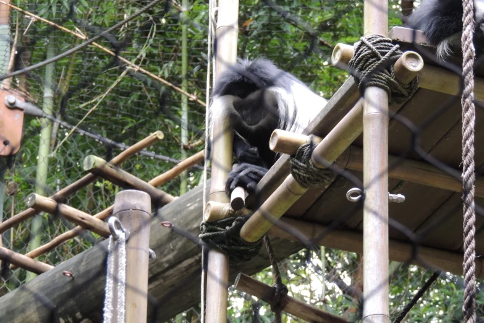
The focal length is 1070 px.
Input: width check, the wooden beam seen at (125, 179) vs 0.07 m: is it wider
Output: no
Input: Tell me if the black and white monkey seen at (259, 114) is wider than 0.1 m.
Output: yes
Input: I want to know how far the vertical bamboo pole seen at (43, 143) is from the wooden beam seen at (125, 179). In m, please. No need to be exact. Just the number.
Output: 1.2
